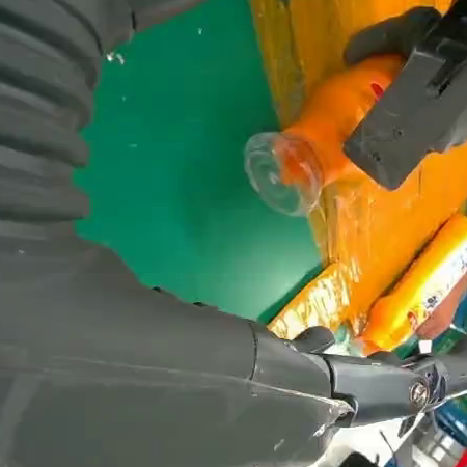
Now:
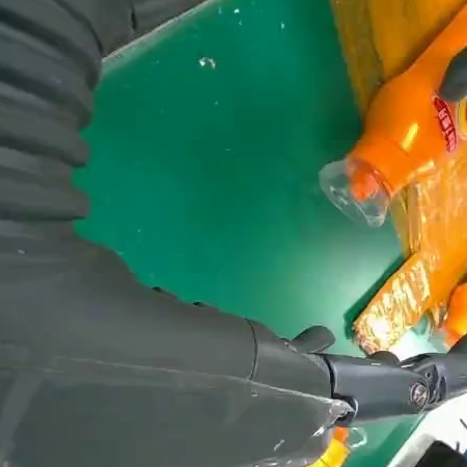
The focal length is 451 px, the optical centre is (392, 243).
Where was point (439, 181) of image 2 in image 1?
[360, 195]
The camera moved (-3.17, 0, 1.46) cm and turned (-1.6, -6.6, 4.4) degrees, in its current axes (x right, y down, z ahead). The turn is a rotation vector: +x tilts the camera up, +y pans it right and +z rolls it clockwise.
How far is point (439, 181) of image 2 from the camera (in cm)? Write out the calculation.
In image 1: (360, 195)
Lens distortion: small
Without the rotation = (360, 195) rotated by (1.6, 6.6, -4.4) degrees = (408, 183)
Parallax in x = 408 - 439 = -31 px
Pixels from centre = 408 - 392 = 16 px
Depth = (focal length × move right - pixels from centre × move ahead) / parallax = (451 × (-3.17) - 16 × 1.46) / (-31) = (-1429.67 - 23.36) / (-31) = -1453.03 / (-31) = 46.9 cm
